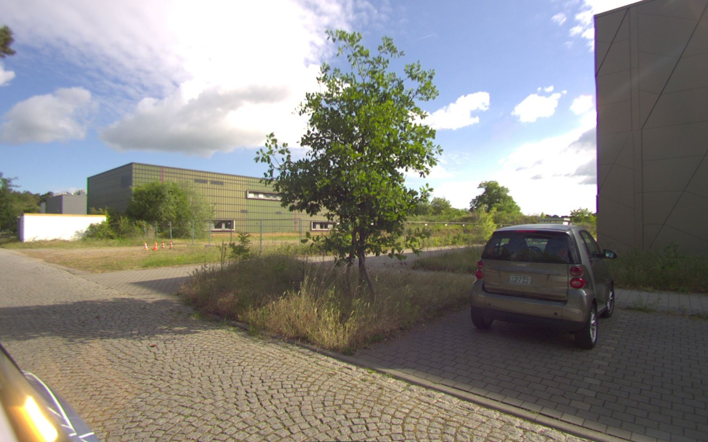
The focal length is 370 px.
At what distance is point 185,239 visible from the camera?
3954 centimetres

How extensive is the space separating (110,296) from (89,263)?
10.4 m

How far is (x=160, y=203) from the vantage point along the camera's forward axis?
3895cm

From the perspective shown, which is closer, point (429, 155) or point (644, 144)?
point (429, 155)

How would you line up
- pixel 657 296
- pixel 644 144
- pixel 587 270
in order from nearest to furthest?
pixel 587 270 → pixel 657 296 → pixel 644 144

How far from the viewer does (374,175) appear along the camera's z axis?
6316 millimetres

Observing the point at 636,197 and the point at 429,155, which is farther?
the point at 636,197

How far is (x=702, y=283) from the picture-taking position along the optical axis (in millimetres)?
7832

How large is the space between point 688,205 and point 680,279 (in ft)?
25.1

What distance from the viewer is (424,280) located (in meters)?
8.88

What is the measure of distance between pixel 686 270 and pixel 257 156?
9513 mm

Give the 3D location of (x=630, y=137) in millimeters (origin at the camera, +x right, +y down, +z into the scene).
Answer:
(11154, -3161, 14580)

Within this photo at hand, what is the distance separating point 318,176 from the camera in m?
7.09

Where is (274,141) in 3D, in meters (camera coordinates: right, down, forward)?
(-1.31, -1.35, 6.50)

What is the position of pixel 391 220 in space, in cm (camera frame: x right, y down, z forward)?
(84, 1, 722)

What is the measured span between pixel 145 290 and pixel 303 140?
551 centimetres

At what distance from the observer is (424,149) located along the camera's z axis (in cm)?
717

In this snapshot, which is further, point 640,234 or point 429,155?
point 640,234

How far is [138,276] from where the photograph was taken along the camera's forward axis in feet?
39.3

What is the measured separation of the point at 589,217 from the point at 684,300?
85.2 metres

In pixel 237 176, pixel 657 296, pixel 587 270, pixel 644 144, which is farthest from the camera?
pixel 237 176

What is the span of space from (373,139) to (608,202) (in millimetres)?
12716

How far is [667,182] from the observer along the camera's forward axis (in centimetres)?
1383
